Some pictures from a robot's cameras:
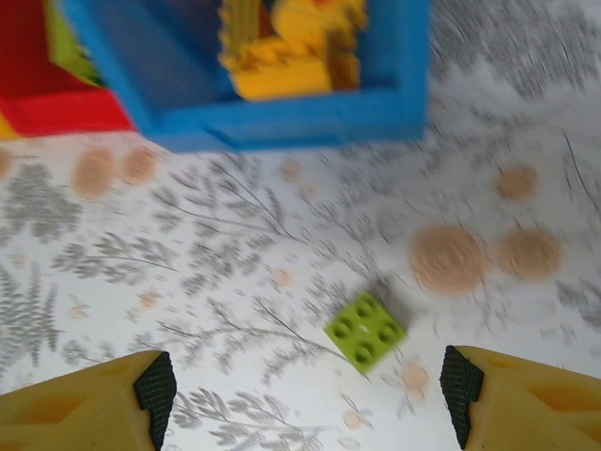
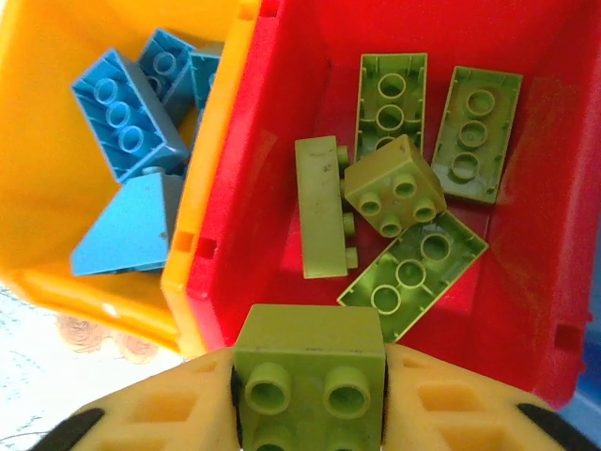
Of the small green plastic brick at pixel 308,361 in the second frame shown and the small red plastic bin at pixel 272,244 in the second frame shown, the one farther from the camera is the small red plastic bin.
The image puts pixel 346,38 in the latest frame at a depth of 18cm.
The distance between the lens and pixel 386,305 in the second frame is 17cm.
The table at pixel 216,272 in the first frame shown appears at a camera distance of 24cm.
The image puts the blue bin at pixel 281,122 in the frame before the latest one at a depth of 18cm.
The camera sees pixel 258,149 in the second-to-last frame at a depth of 22cm.
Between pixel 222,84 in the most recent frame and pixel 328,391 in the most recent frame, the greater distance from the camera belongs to pixel 222,84 in the most recent frame.
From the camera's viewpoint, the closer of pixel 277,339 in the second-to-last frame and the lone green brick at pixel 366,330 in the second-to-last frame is the lone green brick at pixel 366,330 in the second-to-last frame.
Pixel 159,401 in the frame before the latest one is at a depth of 9cm.
